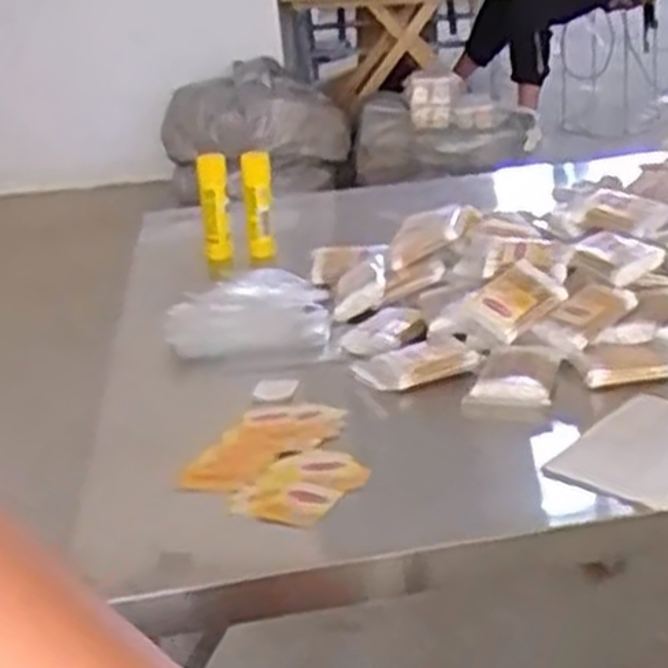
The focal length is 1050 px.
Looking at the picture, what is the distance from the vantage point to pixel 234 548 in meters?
0.655

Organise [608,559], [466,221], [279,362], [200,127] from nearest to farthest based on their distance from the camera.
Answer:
[279,362]
[466,221]
[608,559]
[200,127]

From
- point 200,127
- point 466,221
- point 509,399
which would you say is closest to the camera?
point 509,399

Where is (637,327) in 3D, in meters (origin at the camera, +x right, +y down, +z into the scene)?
(0.238, -0.005, 0.816)

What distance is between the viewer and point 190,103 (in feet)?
9.456

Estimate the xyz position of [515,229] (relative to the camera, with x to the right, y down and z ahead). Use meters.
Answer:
(0.170, -0.098, 0.977)

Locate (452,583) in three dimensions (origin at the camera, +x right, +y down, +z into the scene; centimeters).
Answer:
(13.3, 28.0, 119.5)

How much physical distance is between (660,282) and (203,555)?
1.473ft

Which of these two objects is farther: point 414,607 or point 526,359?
point 414,607

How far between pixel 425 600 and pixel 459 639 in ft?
0.181

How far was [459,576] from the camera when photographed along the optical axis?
3.947ft

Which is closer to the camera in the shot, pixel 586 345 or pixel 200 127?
pixel 586 345

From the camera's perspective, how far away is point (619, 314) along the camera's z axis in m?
0.833

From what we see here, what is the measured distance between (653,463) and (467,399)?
16.8 centimetres

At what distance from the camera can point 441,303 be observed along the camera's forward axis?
3.039 ft

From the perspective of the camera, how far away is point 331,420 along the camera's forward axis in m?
0.777

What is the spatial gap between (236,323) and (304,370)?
97 millimetres

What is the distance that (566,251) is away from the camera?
0.917 m

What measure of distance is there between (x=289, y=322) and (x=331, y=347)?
0.169ft

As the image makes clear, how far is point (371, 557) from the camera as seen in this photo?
25.00 inches

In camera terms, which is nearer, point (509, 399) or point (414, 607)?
point (509, 399)

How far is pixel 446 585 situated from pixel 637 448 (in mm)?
537

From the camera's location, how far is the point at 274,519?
26.62 inches
